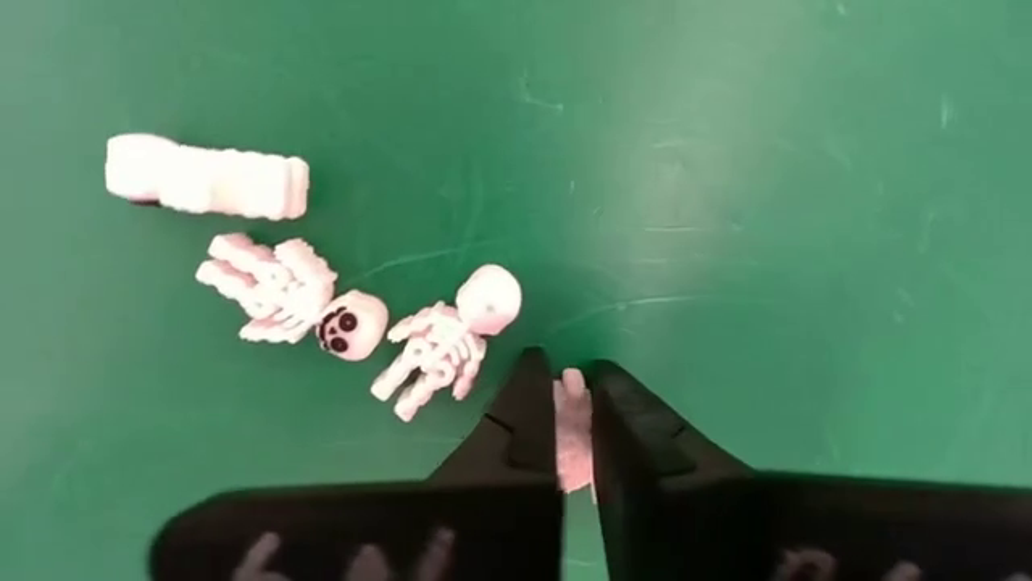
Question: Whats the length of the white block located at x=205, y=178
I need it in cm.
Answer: 3.7

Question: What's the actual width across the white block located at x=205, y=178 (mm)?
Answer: 12

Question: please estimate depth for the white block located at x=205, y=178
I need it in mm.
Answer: 96

